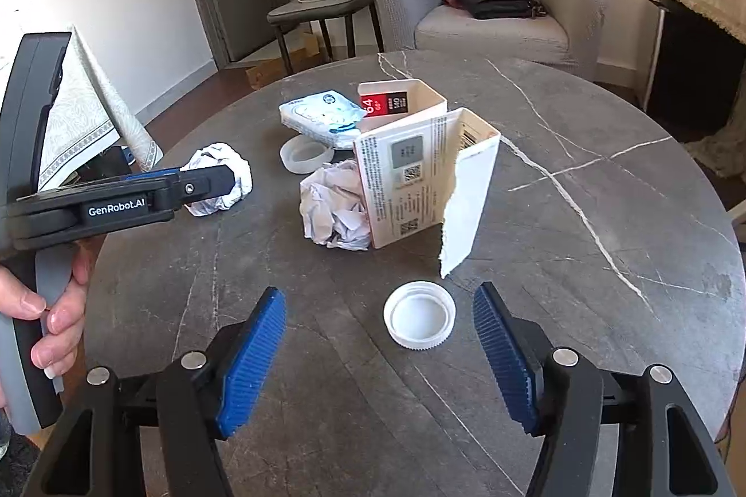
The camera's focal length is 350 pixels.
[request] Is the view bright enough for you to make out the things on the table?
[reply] Yes, the scene is well lit and the things on the table are easy to make out.
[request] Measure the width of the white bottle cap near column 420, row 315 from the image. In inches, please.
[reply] 1.3 inches
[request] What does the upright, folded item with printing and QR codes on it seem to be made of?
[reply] It seems to be made of thin cardboard.
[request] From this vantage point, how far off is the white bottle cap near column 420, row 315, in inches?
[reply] 6.0 inches
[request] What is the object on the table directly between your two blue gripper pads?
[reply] A white bottle cap
